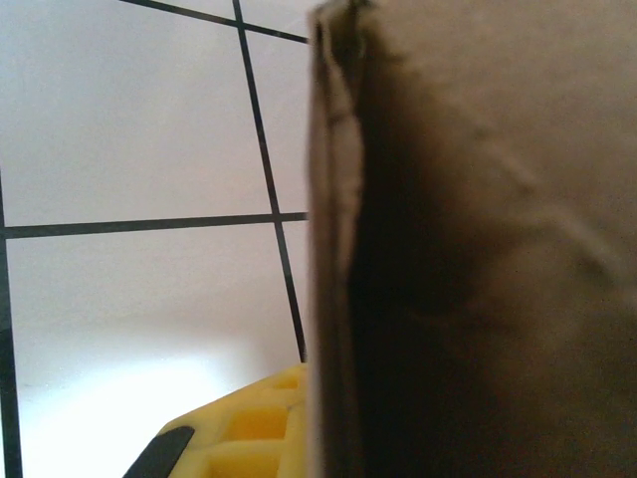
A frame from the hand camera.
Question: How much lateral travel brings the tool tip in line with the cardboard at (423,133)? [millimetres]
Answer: right by 52 millimetres

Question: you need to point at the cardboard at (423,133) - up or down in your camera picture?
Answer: up

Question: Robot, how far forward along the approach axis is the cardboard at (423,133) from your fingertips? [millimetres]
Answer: 135 millimetres

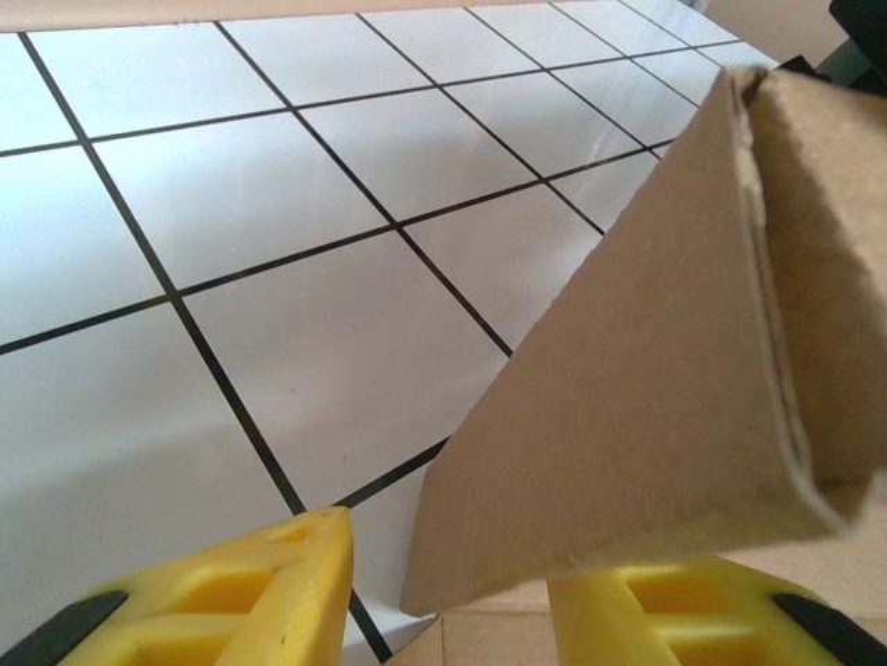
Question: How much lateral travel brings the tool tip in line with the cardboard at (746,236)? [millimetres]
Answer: right by 22 millimetres

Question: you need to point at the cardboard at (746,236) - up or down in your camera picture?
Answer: up

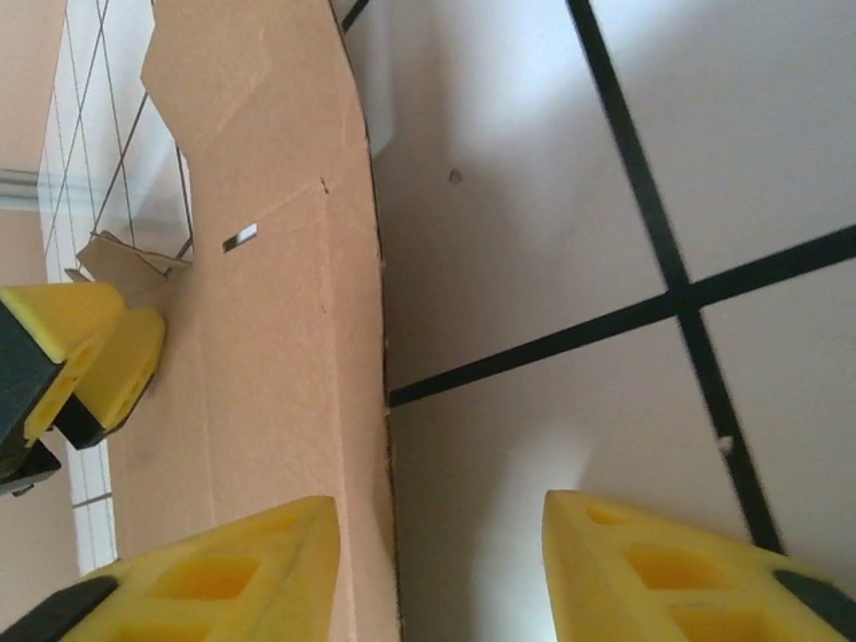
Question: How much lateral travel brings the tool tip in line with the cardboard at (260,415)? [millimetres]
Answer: left by 64 millimetres

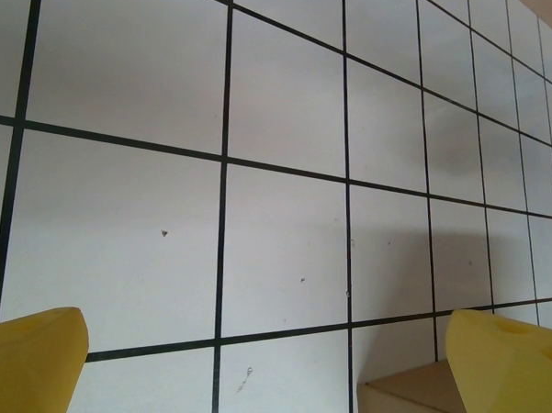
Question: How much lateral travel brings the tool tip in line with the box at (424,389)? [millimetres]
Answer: right by 106 millimetres

